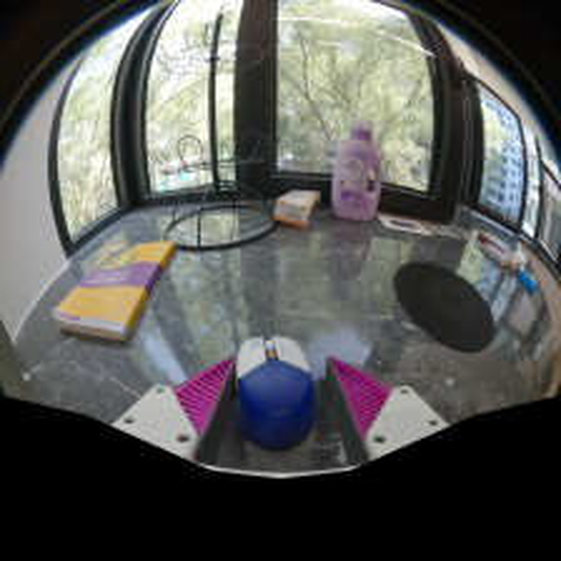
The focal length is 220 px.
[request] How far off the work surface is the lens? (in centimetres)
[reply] approximately 19cm
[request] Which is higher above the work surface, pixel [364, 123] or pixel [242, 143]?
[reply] pixel [364, 123]
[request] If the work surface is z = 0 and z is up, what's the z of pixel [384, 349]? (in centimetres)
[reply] approximately 0cm
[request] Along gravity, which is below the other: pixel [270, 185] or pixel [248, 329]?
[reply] pixel [248, 329]
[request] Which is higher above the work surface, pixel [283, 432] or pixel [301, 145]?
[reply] pixel [301, 145]
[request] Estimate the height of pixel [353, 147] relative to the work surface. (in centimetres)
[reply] approximately 19cm
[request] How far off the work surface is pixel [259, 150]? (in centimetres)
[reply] approximately 16cm
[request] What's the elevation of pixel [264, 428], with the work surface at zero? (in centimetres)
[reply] approximately 4cm
